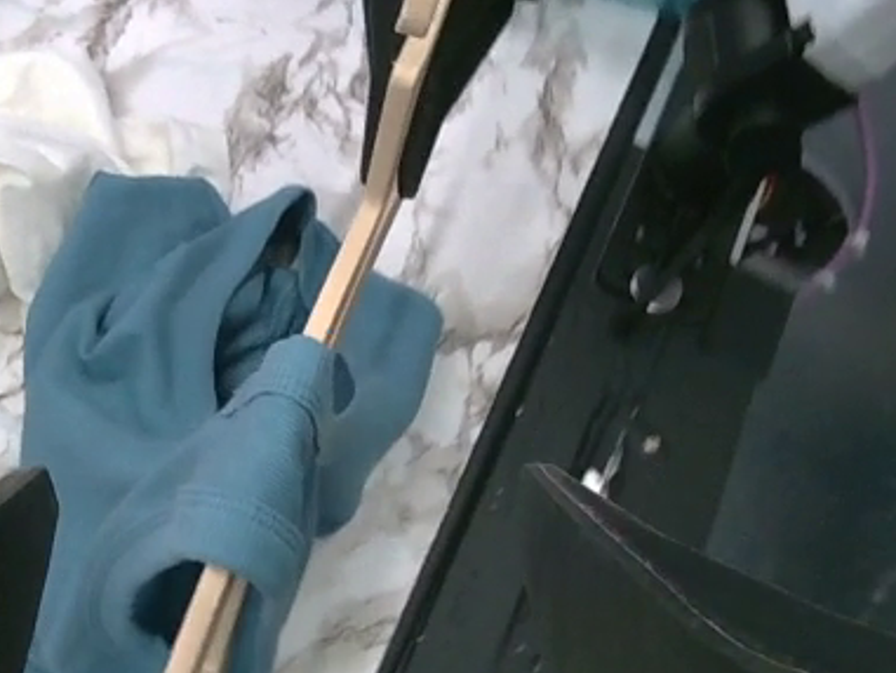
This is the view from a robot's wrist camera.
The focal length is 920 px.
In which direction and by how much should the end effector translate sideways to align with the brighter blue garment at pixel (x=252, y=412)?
1.0cm to the left.
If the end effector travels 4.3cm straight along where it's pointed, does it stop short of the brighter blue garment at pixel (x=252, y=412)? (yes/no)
Yes.
